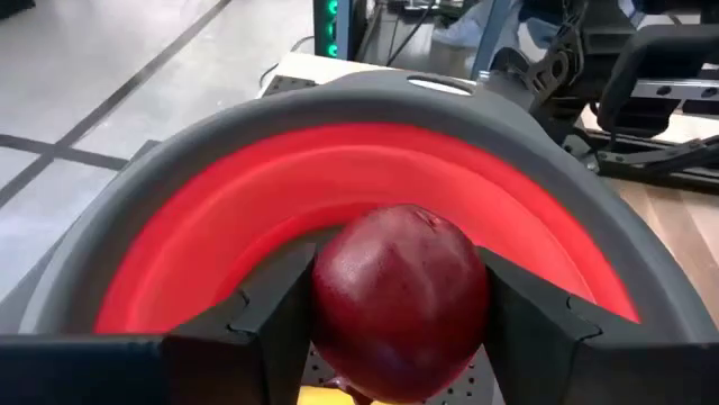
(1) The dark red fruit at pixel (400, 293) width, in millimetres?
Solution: Roughly 44 millimetres.
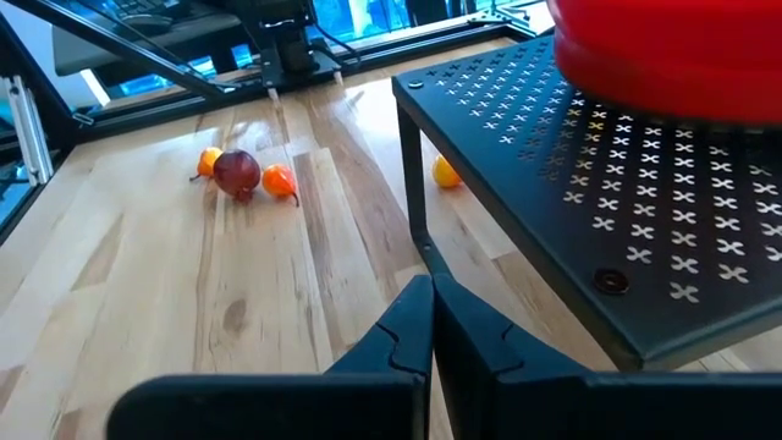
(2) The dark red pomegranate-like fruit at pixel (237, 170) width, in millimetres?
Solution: Roughly 45 millimetres.
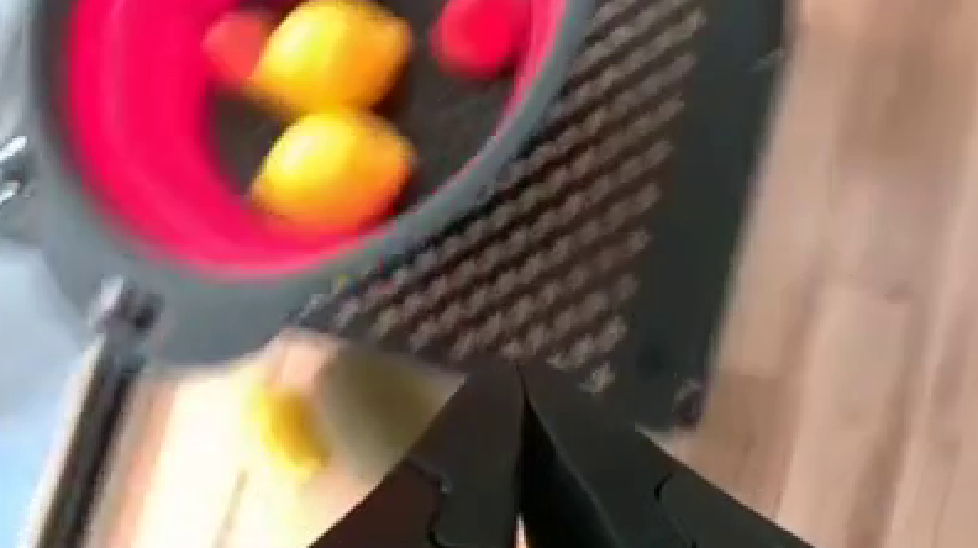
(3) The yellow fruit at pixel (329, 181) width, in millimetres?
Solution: Roughly 45 millimetres.
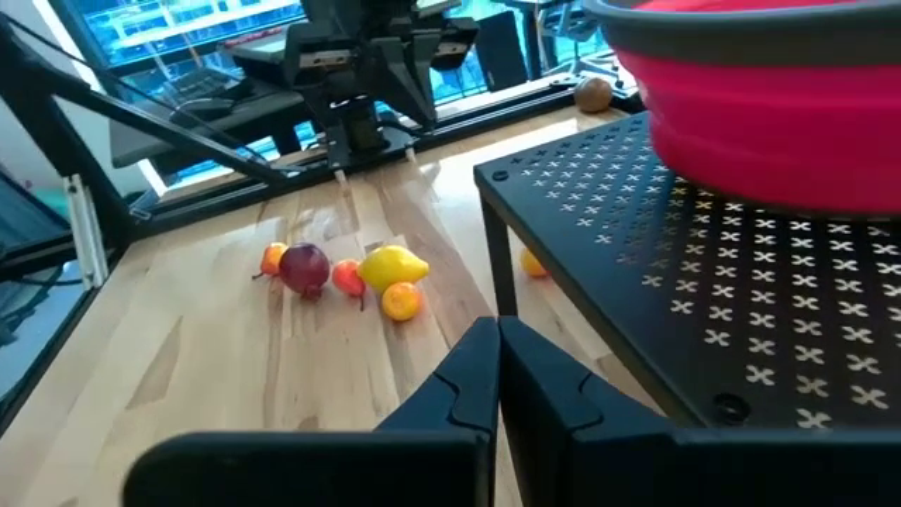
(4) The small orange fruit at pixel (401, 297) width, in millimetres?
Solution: Roughly 33 millimetres.
